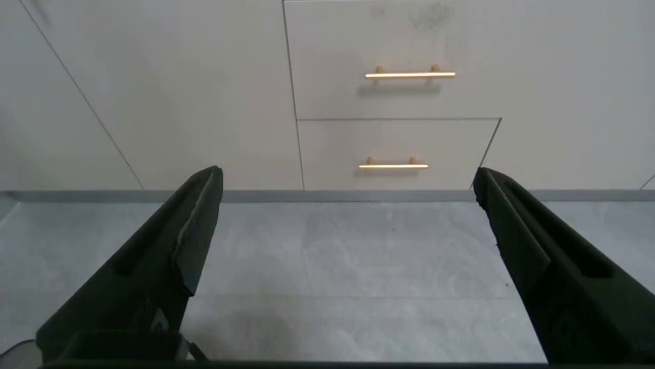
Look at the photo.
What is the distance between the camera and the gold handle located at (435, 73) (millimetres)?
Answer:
Roughly 584 millimetres from the viewpoint.
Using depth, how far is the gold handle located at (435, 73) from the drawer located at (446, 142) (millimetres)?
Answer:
About 195 millimetres apart.
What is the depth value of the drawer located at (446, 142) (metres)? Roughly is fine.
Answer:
It's roughly 0.73 metres from the lens.
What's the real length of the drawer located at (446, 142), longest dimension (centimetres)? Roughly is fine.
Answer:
It comes to about 42 centimetres.
